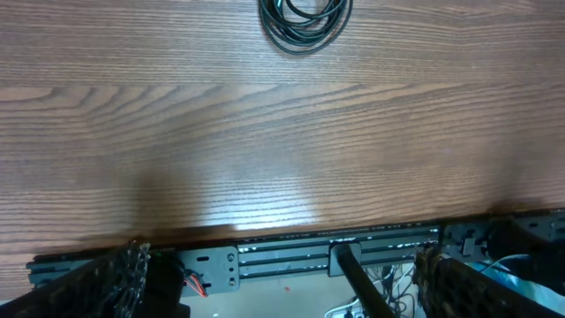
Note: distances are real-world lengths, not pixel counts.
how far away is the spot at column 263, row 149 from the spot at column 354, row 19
196 mm
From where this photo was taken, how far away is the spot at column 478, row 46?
386 mm
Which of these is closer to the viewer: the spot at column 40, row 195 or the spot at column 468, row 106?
the spot at column 40, row 195
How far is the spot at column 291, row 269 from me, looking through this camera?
405 mm
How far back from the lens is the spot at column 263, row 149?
373 mm
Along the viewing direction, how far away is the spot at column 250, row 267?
392 mm
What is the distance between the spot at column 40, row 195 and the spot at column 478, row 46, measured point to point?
593 mm
